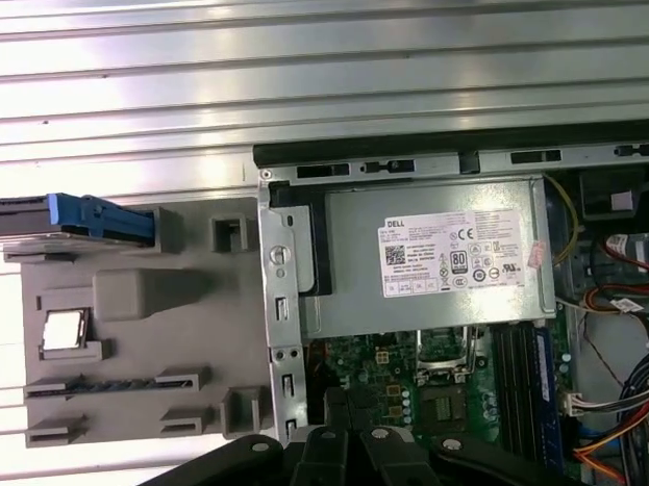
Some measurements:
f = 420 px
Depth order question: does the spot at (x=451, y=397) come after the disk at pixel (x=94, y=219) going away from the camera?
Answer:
Yes.
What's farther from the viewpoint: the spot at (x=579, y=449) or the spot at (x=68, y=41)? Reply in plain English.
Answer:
The spot at (x=68, y=41) is further away.
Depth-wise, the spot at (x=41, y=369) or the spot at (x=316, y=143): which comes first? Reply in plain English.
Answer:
It's the spot at (x=316, y=143).
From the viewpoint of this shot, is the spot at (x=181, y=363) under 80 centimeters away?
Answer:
Yes.
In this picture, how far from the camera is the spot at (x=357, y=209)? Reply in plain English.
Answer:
Maybe 22.1 centimeters.
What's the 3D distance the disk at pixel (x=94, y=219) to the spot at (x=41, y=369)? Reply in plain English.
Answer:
20.5 centimeters
